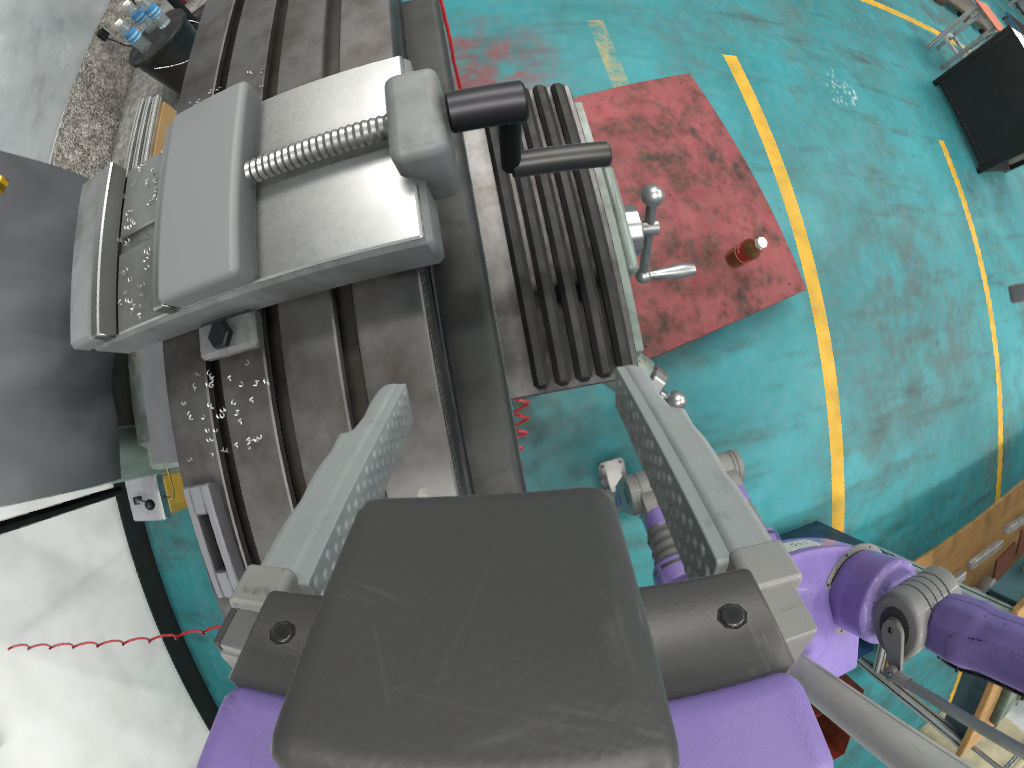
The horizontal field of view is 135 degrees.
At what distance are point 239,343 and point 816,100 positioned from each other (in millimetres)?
2313

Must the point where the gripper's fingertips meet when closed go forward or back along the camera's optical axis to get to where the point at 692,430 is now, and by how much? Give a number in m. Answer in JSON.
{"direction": "back", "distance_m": 0.053}

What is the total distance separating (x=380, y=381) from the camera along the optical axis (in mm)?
296

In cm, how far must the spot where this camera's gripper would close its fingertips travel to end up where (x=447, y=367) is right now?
18.0

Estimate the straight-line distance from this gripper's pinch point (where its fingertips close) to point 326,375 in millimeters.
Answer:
186

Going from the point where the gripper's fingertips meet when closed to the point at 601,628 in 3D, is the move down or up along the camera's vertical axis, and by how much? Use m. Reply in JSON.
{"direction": "down", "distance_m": 0.016}

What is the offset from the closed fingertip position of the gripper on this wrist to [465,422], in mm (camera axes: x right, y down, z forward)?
(-41, 30, 211)

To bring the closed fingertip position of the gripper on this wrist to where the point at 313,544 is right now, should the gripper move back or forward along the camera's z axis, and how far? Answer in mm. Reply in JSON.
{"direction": "back", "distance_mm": 82}

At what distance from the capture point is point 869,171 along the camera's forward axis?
1348mm

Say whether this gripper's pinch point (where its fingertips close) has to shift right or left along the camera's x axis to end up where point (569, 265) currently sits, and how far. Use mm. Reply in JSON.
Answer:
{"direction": "right", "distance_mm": 59}

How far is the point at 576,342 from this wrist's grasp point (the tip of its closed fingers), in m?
0.275

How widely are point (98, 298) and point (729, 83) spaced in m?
2.054

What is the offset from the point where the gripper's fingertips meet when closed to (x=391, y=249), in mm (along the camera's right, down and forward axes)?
(-73, -85, 79)

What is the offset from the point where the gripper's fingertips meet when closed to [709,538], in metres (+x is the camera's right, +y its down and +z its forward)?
(0.040, 0.028, -0.090)

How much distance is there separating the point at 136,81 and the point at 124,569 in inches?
94.70

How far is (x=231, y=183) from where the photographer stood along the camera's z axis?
21.2cm

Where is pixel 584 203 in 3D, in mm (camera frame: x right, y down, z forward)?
(78, -194, 435)

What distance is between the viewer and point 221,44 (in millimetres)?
299

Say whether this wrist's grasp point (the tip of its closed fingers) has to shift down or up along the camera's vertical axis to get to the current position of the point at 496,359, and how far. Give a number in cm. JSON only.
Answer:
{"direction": "up", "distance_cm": 2.5}

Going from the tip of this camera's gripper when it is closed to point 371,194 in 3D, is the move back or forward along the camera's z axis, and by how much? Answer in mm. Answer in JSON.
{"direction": "forward", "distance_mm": 72}
